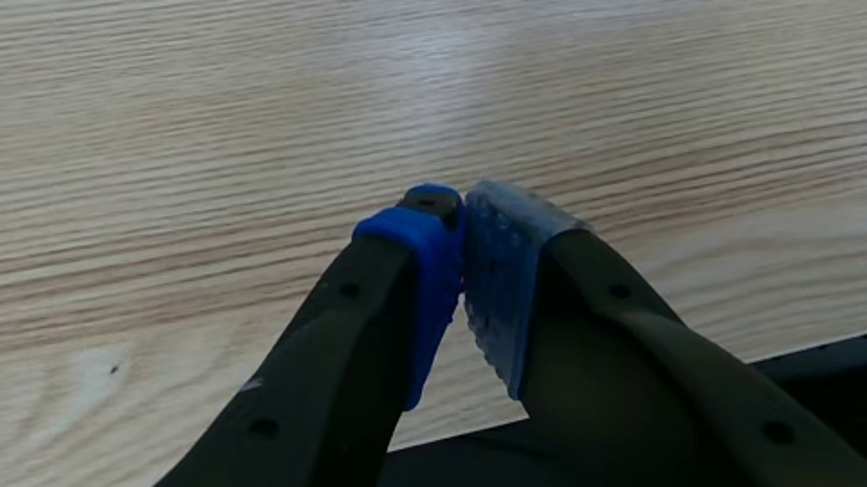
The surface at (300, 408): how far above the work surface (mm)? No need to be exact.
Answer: It's 90 millimeters up.
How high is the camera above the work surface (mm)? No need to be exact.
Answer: It's 164 millimeters up.
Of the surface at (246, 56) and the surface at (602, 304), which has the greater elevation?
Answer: It's the surface at (602, 304).
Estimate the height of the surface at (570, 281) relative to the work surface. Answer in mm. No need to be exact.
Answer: Its height is 74 millimeters.
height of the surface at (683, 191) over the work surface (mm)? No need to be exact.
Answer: Its height is 0 millimeters.
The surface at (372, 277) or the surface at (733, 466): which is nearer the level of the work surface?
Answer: The surface at (372, 277) is lower.
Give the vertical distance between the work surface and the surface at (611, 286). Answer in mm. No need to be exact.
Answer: Its height is 76 millimeters.
